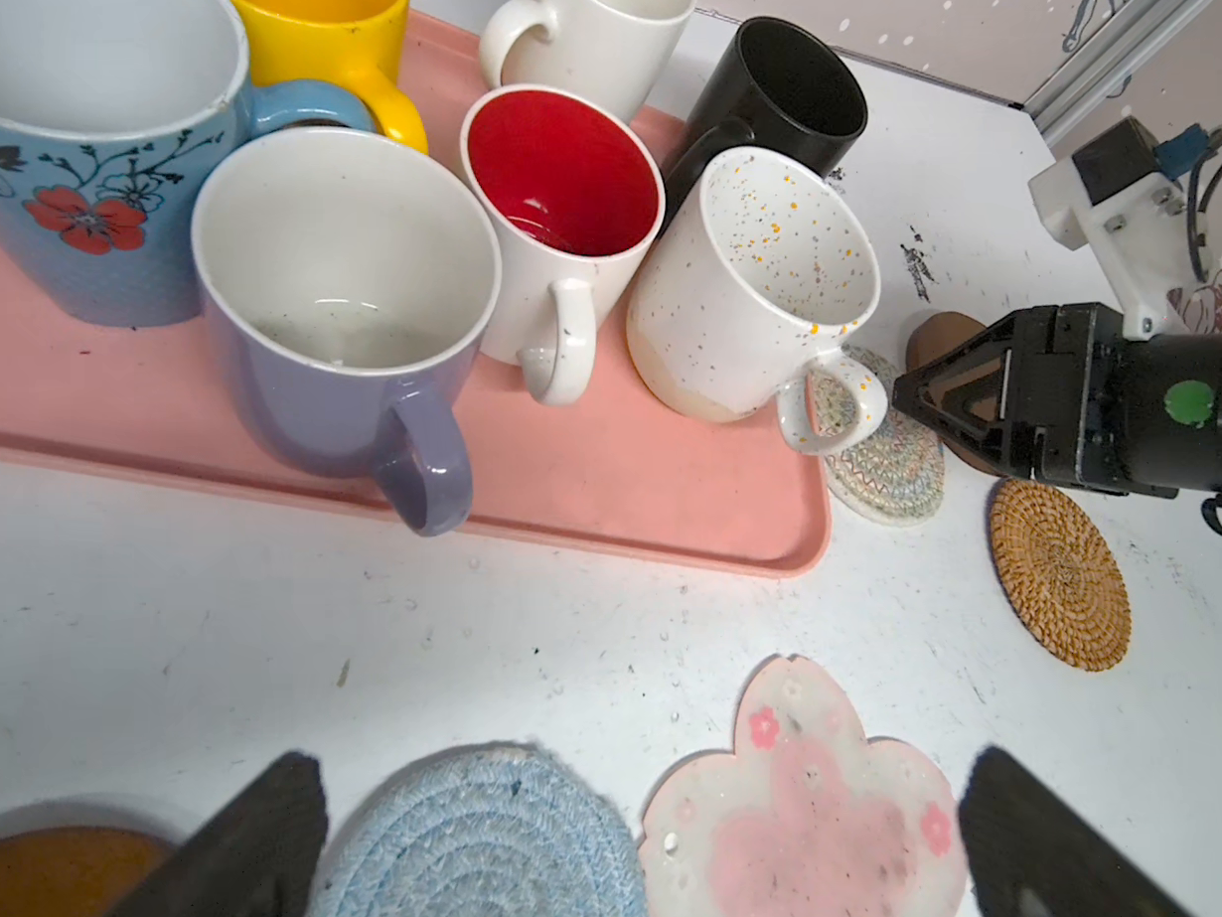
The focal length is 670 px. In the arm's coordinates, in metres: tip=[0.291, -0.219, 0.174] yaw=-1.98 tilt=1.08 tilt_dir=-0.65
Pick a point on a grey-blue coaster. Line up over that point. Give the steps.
Grey-blue coaster: at (475, 879)
Where the gripper would land: (431, 821)
Gap right in the picture ≈ 0.016 m
Gap up in the picture ≈ -0.015 m
Picture right, in the arm's axes = (cos(yaw), sin(yaw)) = (cos(-1.98), sin(-1.98)) = (-0.398, -0.917)
Picture up, in the arm's axes = (-sin(yaw), cos(yaw)) = (0.917, -0.398)
Move = gap right × picture right + gap up × picture up = 0.016 × (-0.398, -0.917) + (-0.015) × (0.917, -0.398) = (-0.020, -0.009) m
Target = tip + move = (0.291, -0.219) + (-0.020, -0.009) = (0.271, -0.228) m
Distance to move = √((-0.020)² + (-0.009)²) = 0.022 m
Lined up already (within 0.02 m)? 0.022 ≥ 0.02, so no
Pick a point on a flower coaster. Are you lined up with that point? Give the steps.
Flower coaster: at (805, 856)
Where the gripper would land: (431, 821)
Gap right in the picture ≈ 0.148 m
Gap up in the picture ≈ -0.011 m
Picture right, in the arm's axes = (cos(yaw), sin(yaw)) = (cos(-1.98), sin(-1.98)) = (-0.398, -0.917)
Picture up, in the arm's axes = (-sin(yaw), cos(yaw)) = (0.917, -0.398)
Move = gap right × picture right + gap up × picture up = 0.148 × (-0.398, -0.917) + (-0.011) × (0.917, -0.398) = (-0.069, -0.131) m
Target = tip + move = (0.291, -0.219) + (-0.069, -0.131) = (0.222, -0.350) m
Distance to move = √((-0.069)² + (-0.131)²) = 0.148 m
Lined up (within 0.02 m)? 0.148 ≥ 0.02, so no
